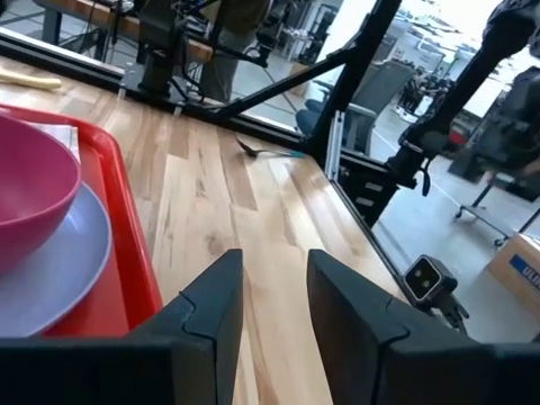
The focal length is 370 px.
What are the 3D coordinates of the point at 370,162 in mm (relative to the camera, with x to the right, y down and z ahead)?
(244, -97, 909)

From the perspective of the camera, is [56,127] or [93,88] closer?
[56,127]

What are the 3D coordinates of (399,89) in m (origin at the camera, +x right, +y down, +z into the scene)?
(0.858, -0.750, 2.476)

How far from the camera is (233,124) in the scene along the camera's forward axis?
0.759 meters

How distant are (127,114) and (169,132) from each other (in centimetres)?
7.9

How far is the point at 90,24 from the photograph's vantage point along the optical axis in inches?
59.09

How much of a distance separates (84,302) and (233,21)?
1782mm

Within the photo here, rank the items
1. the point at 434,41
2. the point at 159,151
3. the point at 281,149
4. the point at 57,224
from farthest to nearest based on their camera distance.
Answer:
the point at 434,41 → the point at 281,149 → the point at 159,151 → the point at 57,224

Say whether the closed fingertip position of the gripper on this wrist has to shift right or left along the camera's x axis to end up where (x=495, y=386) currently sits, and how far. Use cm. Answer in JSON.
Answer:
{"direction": "right", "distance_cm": 2.0}

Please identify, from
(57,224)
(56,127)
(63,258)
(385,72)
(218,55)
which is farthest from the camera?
(385,72)

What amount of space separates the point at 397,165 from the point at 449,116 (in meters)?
0.165

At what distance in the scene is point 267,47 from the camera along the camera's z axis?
5.720ft

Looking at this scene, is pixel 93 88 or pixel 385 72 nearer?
pixel 93 88

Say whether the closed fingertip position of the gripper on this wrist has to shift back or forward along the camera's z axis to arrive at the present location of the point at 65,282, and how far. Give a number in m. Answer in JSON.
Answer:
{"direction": "forward", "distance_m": 0.144}

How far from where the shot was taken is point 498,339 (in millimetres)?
2254

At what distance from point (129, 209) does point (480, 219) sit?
13.642ft

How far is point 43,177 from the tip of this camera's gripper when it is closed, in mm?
249

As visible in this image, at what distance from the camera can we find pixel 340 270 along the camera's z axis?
9.0 cm

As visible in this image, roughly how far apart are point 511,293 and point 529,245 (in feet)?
1.283

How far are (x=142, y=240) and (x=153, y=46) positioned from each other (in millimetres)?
470

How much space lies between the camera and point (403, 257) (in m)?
2.679

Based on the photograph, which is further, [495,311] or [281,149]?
[495,311]

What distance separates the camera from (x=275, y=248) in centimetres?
44.3

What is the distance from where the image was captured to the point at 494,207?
4.098m

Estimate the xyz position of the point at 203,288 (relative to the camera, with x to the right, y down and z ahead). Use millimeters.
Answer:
(-14, 18, 77)

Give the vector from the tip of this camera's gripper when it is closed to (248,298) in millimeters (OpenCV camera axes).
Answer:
(-24, 72, 239)

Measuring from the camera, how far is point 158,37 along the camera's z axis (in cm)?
63.2
